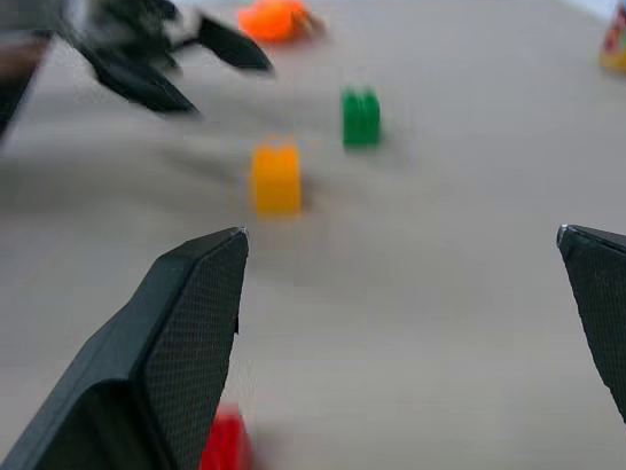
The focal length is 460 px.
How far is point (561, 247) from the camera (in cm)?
10.2
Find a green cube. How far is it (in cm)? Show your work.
Pixel: (360, 108)
Endpoints: (361, 94), (361, 145)
Apparent size = 145 - 94 = 51 px
Physical size ≈ 4.0 cm
Depth = focal length × physical size / apparent size = 460 × 4.0 / 51 = 36.1 cm
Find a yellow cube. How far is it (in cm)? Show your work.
Pixel: (276, 163)
Endpoints: (251, 177), (299, 177)
Apparent size = 299 - 251 = 48 px
Physical size ≈ 3.0 cm
Depth = focal length × physical size / apparent size = 460 × 3.0 / 48 = 28.8 cm
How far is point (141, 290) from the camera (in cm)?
6.8
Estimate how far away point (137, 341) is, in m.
0.060
